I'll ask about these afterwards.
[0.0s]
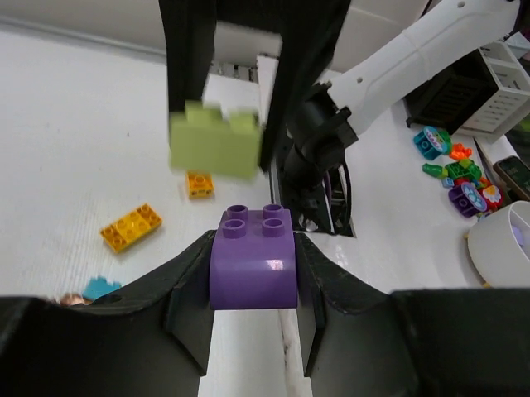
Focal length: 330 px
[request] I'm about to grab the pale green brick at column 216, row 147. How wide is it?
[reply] About 3.3 cm
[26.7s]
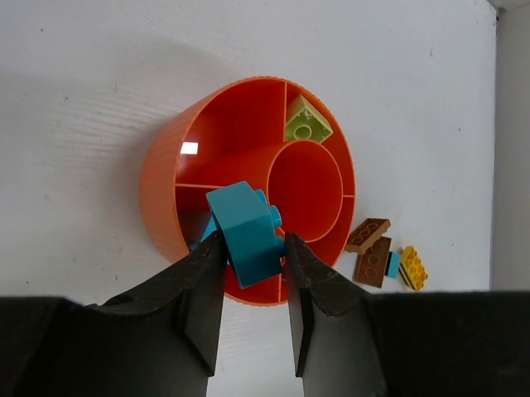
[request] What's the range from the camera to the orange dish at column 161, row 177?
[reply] About 18.7 cm
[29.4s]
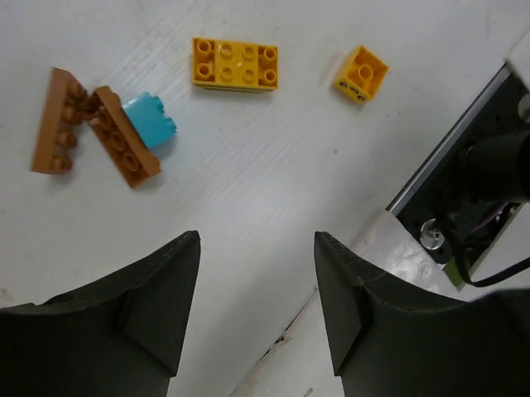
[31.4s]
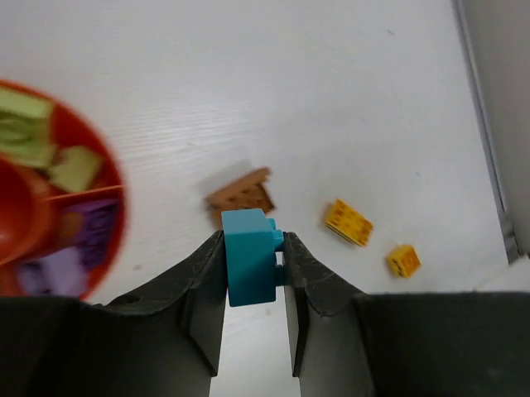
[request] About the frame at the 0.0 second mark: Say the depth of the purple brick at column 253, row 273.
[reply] About 11.5 cm
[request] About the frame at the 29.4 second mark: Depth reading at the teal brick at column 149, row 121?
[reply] About 20.7 cm
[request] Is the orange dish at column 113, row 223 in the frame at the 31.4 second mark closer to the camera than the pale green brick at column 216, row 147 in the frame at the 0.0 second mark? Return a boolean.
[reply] False
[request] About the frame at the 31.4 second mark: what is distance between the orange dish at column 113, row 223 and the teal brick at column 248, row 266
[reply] About 14.0 cm
